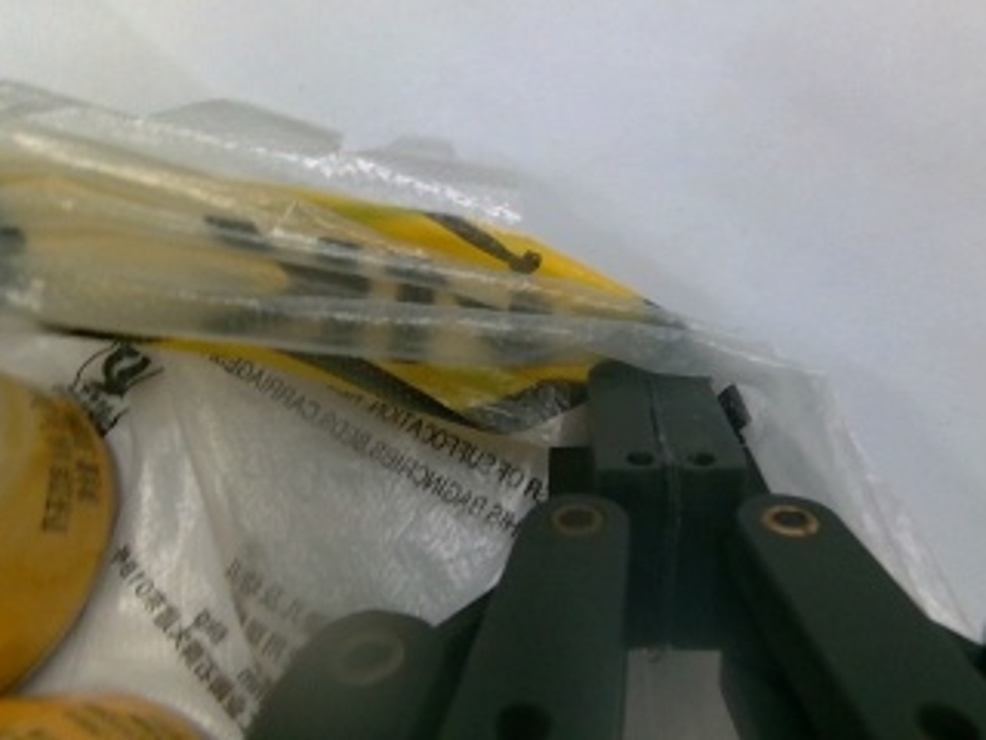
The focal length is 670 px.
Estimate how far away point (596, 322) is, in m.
0.096
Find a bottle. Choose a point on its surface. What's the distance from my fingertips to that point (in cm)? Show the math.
Where the fingertips would meet: at (634, 408), depth: about 11.2 cm
Bottle: at (4, 525), depth: about 9.5 cm
Ahead = object depth - fingertip depth = 9.5 - 11.2 = -1.7 cm
Right of the fingertips: about -9.1 cm
Down from the fingertips: about 1.6 cm
Straight-line distance = sqrt(ahead^2 + right^2 + down^2) = sqrt((-1.7)^2 + (-9.1)^2 + 1.6^2) = 9.4 cm
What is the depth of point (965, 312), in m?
0.117
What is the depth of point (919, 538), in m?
0.103
